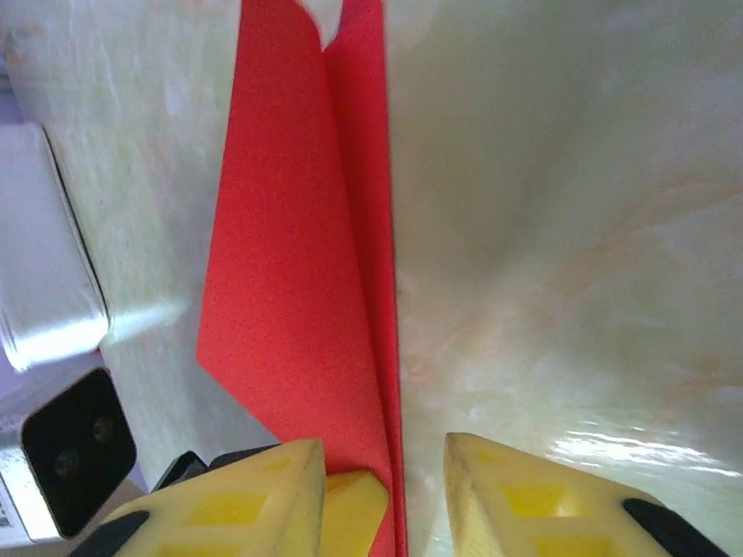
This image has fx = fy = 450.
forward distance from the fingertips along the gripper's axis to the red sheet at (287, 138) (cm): 6.4
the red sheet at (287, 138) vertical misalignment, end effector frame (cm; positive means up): 5.5
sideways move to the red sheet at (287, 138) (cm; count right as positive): -2.7
